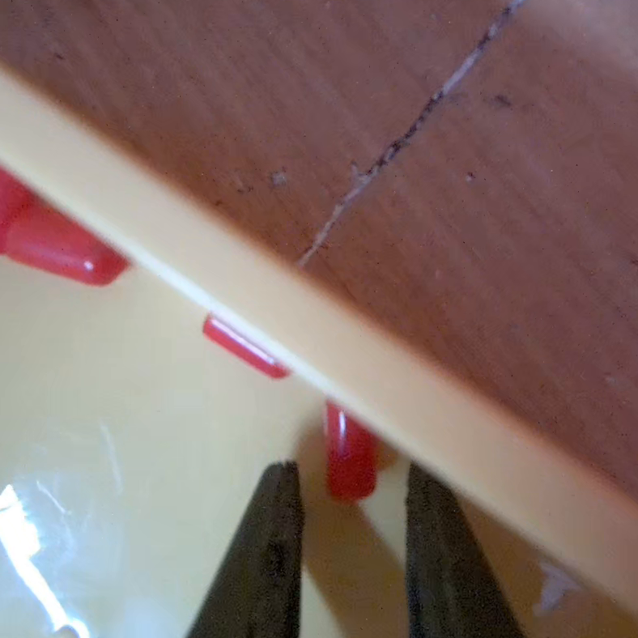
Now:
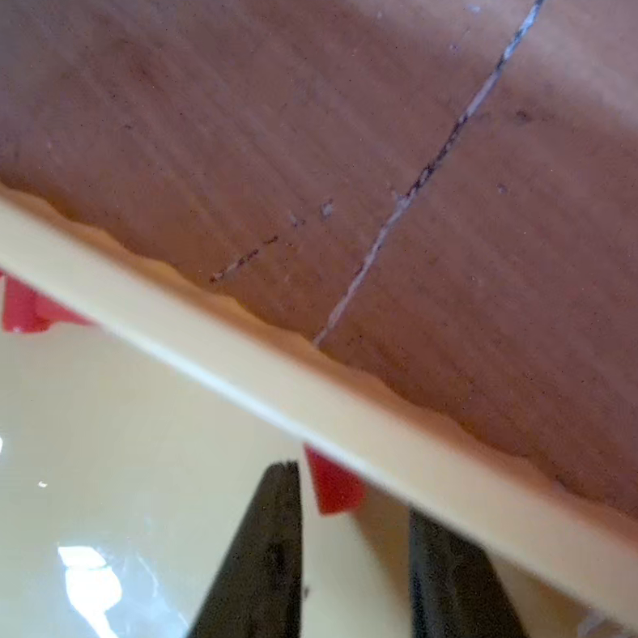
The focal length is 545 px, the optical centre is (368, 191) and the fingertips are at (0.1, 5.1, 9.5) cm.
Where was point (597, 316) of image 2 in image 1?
[555, 322]
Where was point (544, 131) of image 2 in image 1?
[522, 120]
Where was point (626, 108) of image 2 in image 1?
[609, 106]
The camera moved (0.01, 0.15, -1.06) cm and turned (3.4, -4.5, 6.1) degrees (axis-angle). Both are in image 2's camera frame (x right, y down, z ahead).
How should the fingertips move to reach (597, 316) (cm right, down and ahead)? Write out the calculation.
In image 1: (555, 322)
Lens distortion: small
With the camera's turn undone = (555, 322) rotated by (-3.4, 4.5, -6.1) degrees = (623, 337)
Disparity in x = 623 - 597 = 26 px
Pixels from centre = 623 - 368 = 255 px
Depth = (focal length × move right - pixels from centre × move ahead) / disparity = (545 × 0.01 - 255 × (-1.06)) / 26 = (5.45 - (-270.3)) / 26 = 275.75 / 26 = 10.6 cm
Right of the camera = (x - centre x) × depth / focal length = (597 - 368) × 10.6 / 545 = 4.5 cm
Down from the camera = (y - centre y) × depth / focal length = (316 - 191) × 10.6 / 545 = 2.4 cm
From the fingertips = (right, down, depth) - fingertips = (4.5, 2.4, 10.6) - (0.1, 5.1, 9.5) = (4.4, -2.7, 1.1) cm
Would closing now pinch that exact spot? no
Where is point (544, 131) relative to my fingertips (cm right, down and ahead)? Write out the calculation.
In image 1: (522, 120)
Lens distortion: small
With the camera's turn undone = (522, 120) rotated by (-3.4, 4.5, -6.1) degrees = (561, 133)
Disparity in x = 561 - 544 = 17 px
Pixels from centre = 561 - 368 = 193 px
Depth = (focal length × move right - pixels from centre × move ahead) / disparity = (545 × 0.01 - 193 × (-1.06)) / 17 = (5.45 - (-204.58)) / 17 = 210.03 / 17 = 12.4 cm
Right of the camera = (x - centre x) × depth / focal length = (544 - 368) × 12.4 / 545 = 4.0 cm
Down from the camera = (y - centre y) × depth / focal length = (131 - 191) × 12.4 / 545 = -1.4 cm
From the fingertips = (right, down, depth) - fingertips = (4.0, -1.4, 12.4) - (0.1, 5.1, 9.5) = (3.9, -6.5, 2.9) cm
Would closing now pinch that exact spot? no
